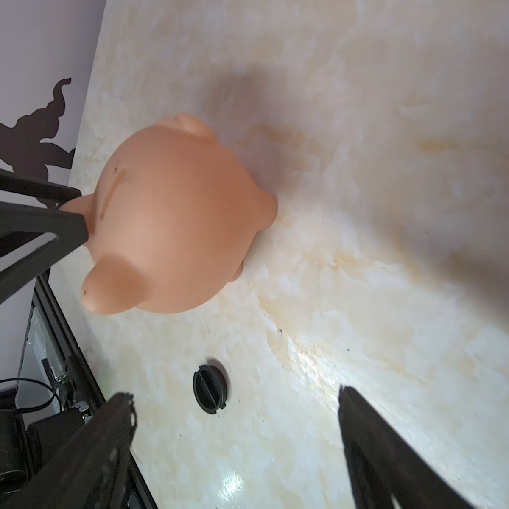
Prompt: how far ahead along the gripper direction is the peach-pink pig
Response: 7.2 cm.

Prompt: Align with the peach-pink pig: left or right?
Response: Left.

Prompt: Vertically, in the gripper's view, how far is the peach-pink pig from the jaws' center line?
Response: Up by 3.6 cm.

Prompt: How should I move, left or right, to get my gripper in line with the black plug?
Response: Left.

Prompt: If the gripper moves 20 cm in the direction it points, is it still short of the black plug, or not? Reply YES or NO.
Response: NO.

